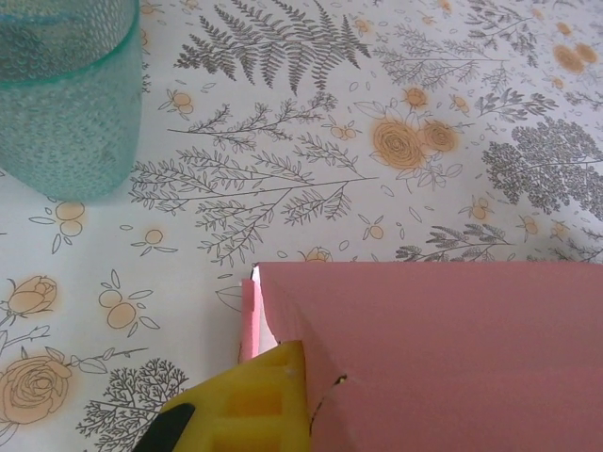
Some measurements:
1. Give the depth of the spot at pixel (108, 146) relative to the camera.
14.9 cm
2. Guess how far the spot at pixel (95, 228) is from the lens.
18.6 cm
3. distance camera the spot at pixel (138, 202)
19.8 cm
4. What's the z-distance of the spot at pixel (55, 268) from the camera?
17.4 cm
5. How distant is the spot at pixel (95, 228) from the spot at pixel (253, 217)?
8.2 cm
